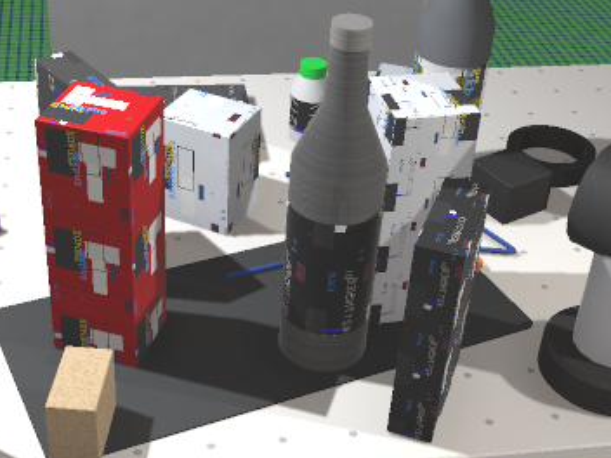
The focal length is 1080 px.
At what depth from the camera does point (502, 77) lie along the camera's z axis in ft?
4.651

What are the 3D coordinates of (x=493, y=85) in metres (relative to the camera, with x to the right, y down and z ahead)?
(0.242, -0.184, 1.395)

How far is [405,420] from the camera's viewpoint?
849 millimetres

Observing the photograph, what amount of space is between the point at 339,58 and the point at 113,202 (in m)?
0.201

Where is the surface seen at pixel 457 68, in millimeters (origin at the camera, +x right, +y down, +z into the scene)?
(151, -160, 1082)

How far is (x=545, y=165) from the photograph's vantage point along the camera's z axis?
3.889ft

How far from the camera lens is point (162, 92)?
1279 millimetres

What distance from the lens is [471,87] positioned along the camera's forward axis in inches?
43.25

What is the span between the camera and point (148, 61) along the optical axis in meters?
1.990

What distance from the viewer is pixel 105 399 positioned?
0.812 m

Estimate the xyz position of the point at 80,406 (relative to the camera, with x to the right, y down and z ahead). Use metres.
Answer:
(-0.163, 0.129, 0.778)

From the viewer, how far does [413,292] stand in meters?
0.782

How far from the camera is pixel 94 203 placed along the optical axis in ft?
2.691
